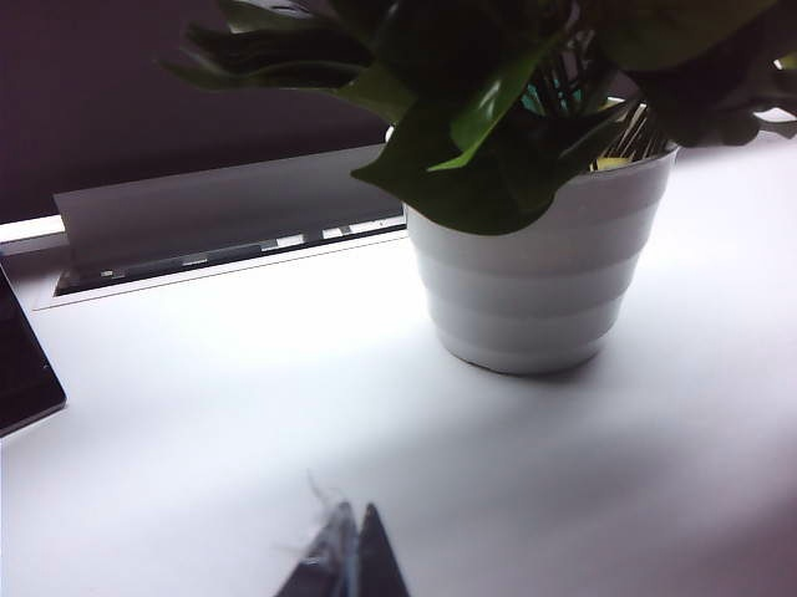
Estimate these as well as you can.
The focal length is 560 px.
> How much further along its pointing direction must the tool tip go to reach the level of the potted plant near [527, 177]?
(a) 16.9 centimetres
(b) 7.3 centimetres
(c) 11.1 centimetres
(c) 11.1 centimetres
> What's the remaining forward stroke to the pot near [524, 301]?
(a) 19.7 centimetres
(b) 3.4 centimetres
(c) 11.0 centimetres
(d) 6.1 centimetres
(a) 19.7 centimetres
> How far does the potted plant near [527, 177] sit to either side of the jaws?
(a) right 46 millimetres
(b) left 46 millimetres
(a) right 46 millimetres
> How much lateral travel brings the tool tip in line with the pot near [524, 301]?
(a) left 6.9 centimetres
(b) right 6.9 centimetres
(b) right 6.9 centimetres
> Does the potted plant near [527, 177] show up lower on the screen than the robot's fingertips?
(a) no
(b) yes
(a) no
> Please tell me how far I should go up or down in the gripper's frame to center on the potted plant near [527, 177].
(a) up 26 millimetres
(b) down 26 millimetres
(a) up 26 millimetres
